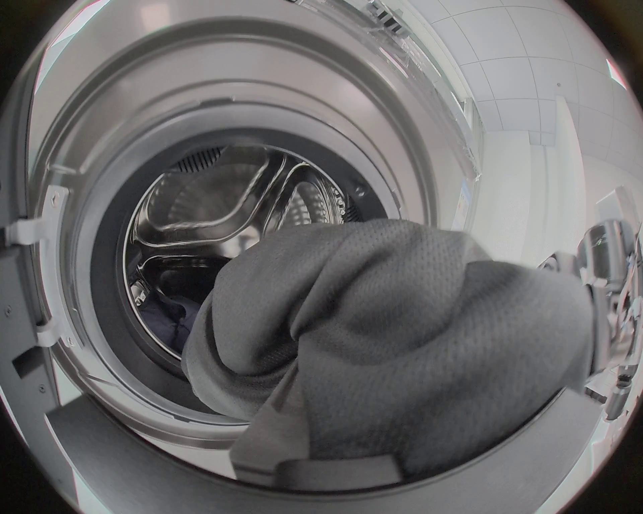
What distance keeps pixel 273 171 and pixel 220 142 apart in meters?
0.311

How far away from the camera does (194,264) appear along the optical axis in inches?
13.34

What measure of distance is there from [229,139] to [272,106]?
0.035 meters

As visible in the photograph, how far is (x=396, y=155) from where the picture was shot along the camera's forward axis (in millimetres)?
152

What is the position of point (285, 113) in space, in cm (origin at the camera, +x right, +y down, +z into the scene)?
(-2.3, -9.3, 9.2)

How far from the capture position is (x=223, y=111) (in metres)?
0.075

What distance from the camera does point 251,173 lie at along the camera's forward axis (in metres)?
0.358

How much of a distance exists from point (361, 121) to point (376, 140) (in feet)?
0.075

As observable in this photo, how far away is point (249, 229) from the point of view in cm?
36.2

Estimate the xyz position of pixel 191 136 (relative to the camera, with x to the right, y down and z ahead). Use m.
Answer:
(-0.074, -0.069, 0.073)

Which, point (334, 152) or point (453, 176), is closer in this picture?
point (334, 152)

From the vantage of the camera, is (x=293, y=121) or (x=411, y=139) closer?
(x=293, y=121)

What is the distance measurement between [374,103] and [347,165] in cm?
7.4

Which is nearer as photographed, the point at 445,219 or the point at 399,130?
the point at 399,130

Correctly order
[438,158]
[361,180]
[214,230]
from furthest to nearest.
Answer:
1. [214,230]
2. [438,158]
3. [361,180]

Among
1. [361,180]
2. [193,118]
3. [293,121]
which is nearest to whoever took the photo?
[193,118]

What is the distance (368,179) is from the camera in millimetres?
136

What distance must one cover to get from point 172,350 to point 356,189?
0.965 ft

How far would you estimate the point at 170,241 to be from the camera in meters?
0.300

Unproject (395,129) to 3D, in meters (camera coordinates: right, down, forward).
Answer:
(0.075, -0.128, 0.142)

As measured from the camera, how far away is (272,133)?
97 millimetres

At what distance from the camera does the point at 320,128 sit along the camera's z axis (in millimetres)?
105

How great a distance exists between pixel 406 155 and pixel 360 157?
7.3cm
